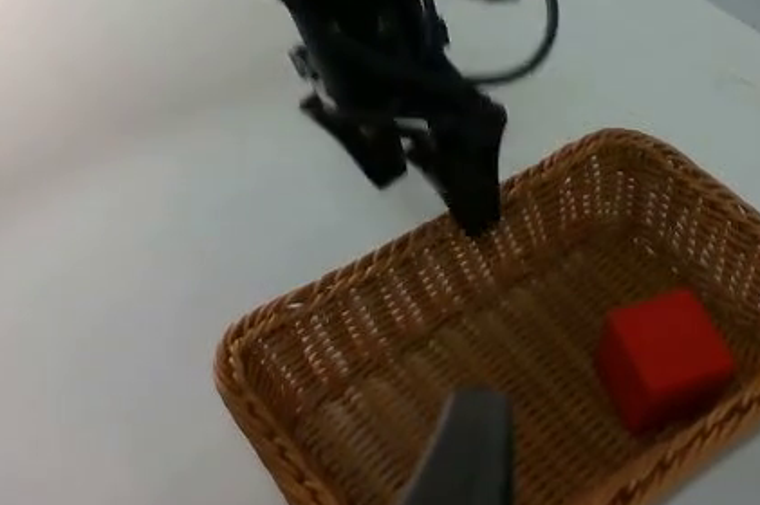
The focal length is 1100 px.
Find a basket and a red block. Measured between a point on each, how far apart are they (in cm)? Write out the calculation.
Basket: pixel (338, 377), depth ~ 58.8 cm
Red block: pixel (667, 361), depth ~ 54.5 cm
Gap in the image plane ~ 16.9 cm
Depth gap = 58.8 - 54.5 = 4.3 cm
Total distance = sqrt(gap in the image plane**2 + depth gap**2) = sqrt(16.9**2 + 4.3**2) = 17.4 cm
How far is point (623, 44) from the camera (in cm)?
85.2
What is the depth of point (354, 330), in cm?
58.9
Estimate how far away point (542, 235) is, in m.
0.657
